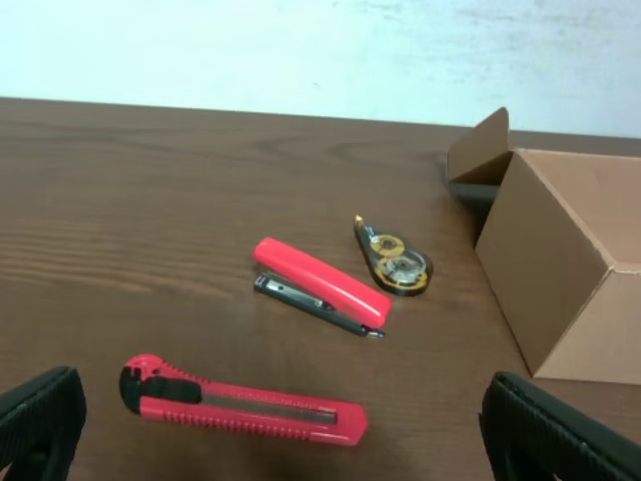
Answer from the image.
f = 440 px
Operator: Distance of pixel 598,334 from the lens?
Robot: Roughly 27.1 centimeters
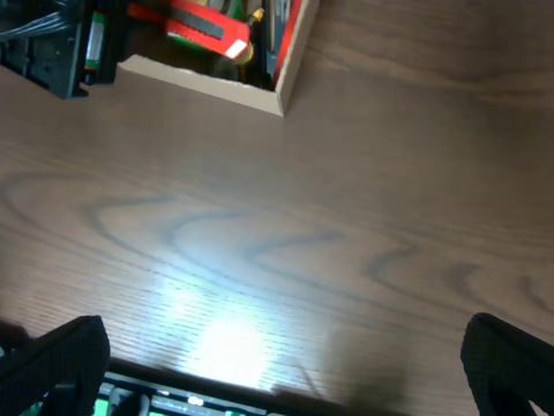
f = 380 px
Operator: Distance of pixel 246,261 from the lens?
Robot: Roughly 42.8 centimeters
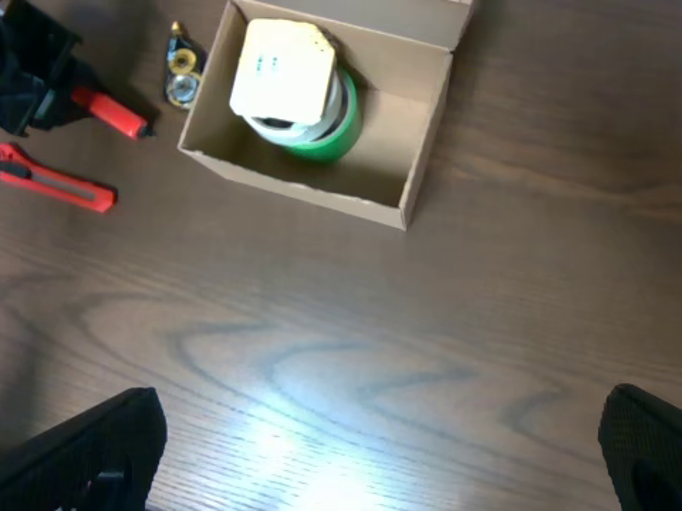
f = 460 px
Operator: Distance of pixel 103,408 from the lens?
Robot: Roughly 8.5 centimeters
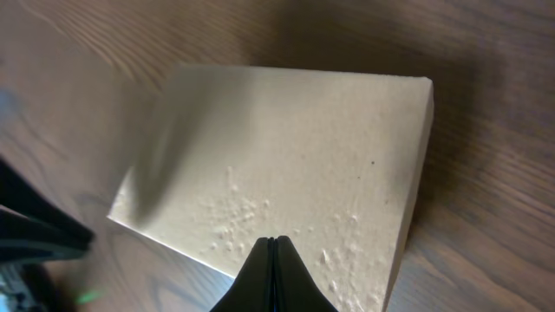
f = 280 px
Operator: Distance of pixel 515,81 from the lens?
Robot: Roughly 21.2 centimeters
